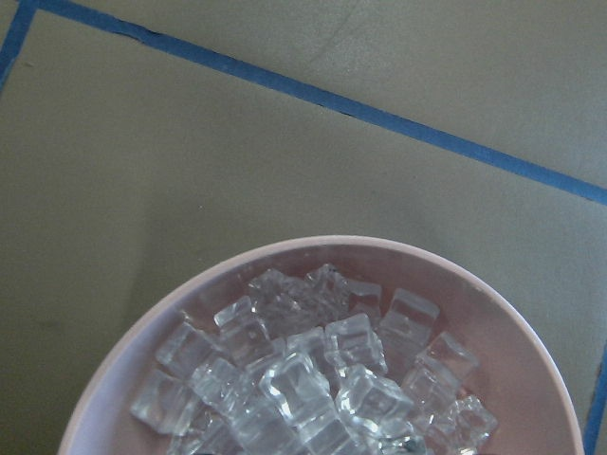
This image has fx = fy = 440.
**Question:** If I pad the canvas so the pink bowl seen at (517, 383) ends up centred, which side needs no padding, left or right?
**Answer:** Left

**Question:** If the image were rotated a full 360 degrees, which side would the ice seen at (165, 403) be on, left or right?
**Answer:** Left

